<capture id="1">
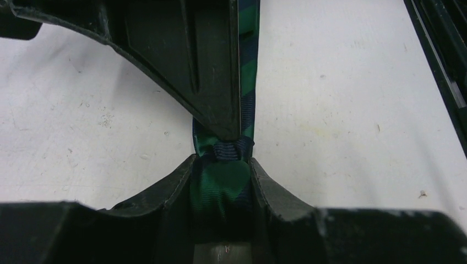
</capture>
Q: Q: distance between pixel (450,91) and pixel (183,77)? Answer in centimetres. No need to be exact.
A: 21 cm
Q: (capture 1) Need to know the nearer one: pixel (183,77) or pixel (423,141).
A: pixel (183,77)
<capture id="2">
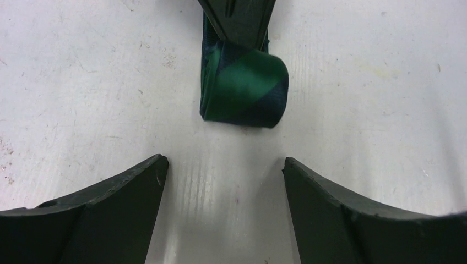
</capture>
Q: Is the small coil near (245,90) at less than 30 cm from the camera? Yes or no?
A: yes
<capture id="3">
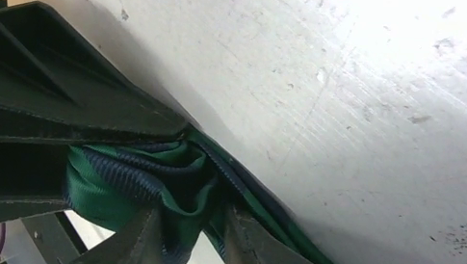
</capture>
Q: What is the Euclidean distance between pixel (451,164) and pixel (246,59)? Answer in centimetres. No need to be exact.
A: 6 cm
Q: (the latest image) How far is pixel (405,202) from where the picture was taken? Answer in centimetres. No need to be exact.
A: 10 cm
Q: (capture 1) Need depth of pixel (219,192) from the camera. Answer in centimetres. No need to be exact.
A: 10 cm
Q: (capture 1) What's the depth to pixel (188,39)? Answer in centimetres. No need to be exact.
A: 11 cm
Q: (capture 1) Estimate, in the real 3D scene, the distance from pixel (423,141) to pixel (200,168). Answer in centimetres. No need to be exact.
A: 16 cm
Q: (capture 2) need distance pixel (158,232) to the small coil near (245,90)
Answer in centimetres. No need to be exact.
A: 10 cm
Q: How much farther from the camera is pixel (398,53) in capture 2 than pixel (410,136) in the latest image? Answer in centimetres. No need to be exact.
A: 8 cm
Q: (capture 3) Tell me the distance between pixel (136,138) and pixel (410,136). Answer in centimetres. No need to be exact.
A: 9 cm
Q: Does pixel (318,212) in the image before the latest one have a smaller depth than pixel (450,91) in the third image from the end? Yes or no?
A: yes
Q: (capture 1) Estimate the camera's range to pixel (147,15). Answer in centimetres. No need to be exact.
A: 11 cm
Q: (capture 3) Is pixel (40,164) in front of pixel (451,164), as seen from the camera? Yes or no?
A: no
